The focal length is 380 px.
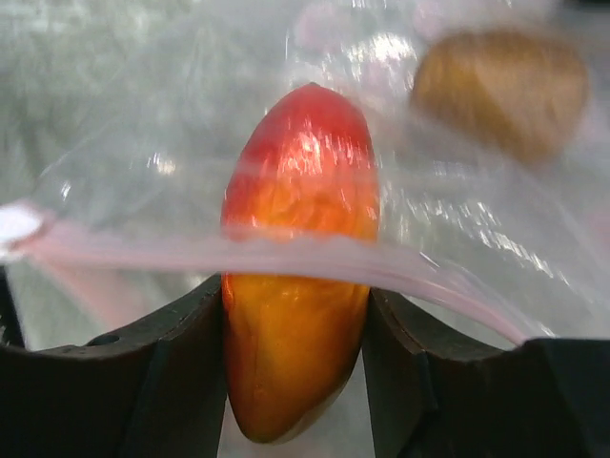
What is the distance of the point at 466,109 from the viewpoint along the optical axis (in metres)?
0.172

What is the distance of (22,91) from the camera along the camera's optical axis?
6.77 inches

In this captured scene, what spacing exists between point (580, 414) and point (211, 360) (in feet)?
0.292

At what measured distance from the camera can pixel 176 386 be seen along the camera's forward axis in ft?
0.252

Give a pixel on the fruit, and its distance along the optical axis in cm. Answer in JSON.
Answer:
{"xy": [297, 334], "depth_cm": 10.3}

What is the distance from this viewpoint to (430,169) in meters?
0.170

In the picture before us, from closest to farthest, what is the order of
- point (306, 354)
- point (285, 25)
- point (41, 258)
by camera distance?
point (306, 354), point (41, 258), point (285, 25)

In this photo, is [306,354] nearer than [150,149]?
Yes

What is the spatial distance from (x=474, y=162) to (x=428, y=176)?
2.3cm

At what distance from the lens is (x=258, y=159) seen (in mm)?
116

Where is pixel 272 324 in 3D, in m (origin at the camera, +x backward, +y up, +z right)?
(-0.103, -0.027, -0.011)

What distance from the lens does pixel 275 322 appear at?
103 millimetres

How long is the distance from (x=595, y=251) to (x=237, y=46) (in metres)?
0.190

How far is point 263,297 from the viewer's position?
4.10 inches

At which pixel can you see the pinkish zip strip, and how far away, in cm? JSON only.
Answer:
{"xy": [448, 286], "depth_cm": 16.0}

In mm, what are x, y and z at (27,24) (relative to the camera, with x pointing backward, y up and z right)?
(-178, 97, -136)

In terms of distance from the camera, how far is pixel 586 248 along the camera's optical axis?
0.545ft

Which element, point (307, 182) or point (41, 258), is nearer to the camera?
point (307, 182)

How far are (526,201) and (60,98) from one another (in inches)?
8.65
